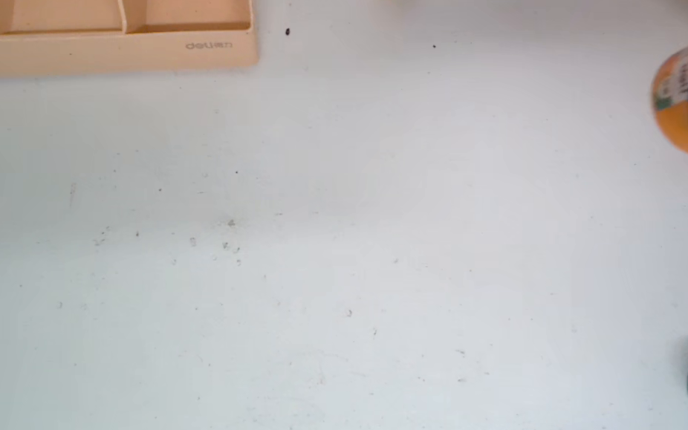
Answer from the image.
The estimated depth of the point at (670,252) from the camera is 36.3 cm.
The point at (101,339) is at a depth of 31.9 cm.
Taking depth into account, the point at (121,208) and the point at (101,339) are 7.9 cm apart.
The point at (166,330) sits 32.3 cm from the camera.
